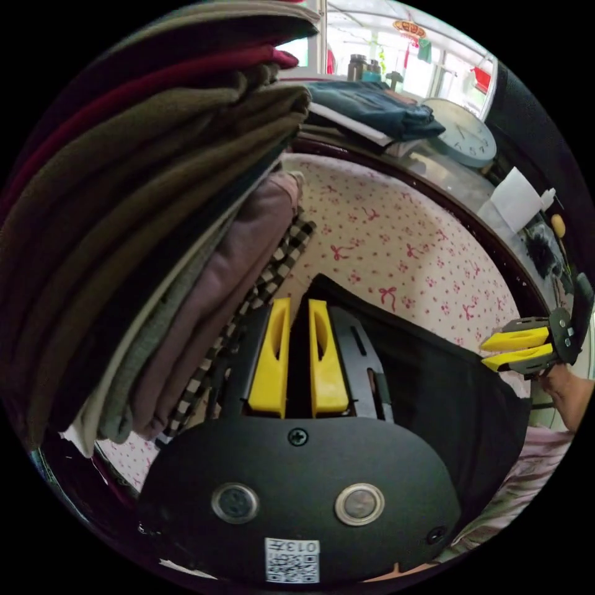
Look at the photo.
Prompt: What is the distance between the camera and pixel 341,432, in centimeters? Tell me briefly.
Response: Estimated at 4.6 cm.

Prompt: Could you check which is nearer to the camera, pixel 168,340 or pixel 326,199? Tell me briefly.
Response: Pixel 168,340 sits closer.

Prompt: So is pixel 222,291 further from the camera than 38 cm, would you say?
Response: nope

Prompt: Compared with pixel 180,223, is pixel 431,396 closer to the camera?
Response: nope

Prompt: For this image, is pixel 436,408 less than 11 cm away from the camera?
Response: nope

